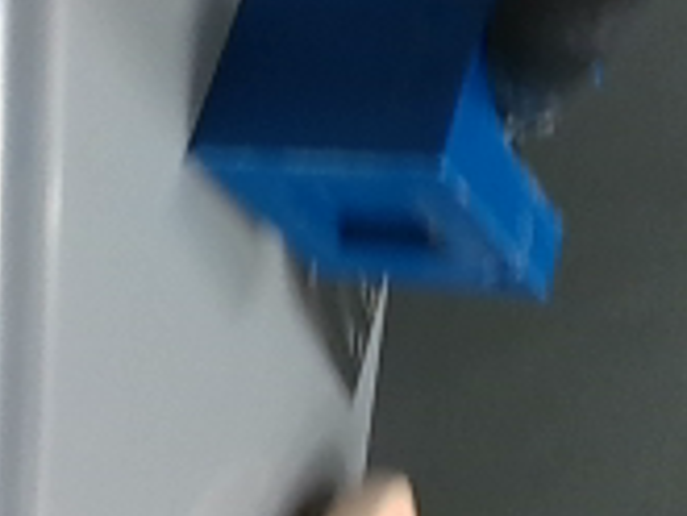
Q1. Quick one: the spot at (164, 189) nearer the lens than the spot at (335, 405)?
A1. Yes

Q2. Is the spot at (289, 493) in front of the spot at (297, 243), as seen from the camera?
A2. No

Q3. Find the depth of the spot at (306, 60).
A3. 171 mm

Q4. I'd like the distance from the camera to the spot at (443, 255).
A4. 182 mm

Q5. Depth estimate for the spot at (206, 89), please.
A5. 176 mm

